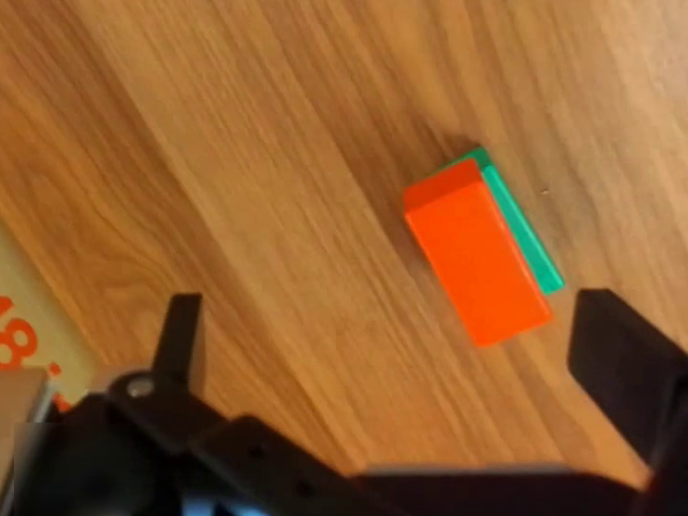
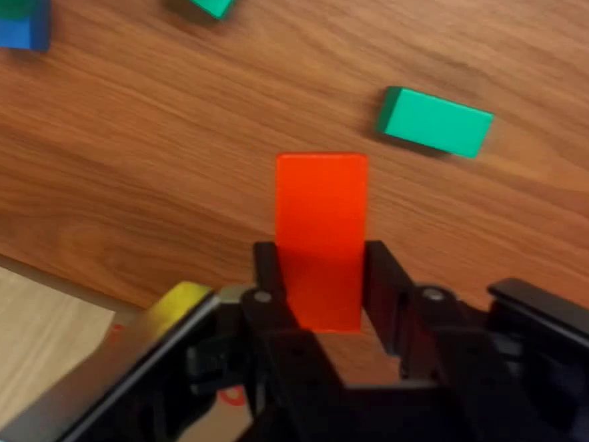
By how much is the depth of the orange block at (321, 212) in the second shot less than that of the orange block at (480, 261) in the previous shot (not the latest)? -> 4.4 inches.
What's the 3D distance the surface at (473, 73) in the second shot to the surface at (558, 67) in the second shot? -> 2.0 inches.
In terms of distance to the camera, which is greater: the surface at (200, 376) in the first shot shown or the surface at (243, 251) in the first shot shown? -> The surface at (243, 251) in the first shot shown.
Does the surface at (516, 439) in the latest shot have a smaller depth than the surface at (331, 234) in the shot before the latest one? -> Yes.
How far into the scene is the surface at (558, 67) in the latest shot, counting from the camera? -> 12.9 inches.
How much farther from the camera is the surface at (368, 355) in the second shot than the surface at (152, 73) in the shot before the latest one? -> 4.0 inches.
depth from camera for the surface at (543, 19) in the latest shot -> 12.5 inches.
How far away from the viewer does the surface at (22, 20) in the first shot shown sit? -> 11.8 inches.
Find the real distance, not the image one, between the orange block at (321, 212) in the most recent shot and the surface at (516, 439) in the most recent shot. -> 3.7 inches.
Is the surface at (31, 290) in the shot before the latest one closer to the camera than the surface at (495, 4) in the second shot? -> No.
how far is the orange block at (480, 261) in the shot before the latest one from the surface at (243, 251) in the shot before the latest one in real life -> 4.8 inches.
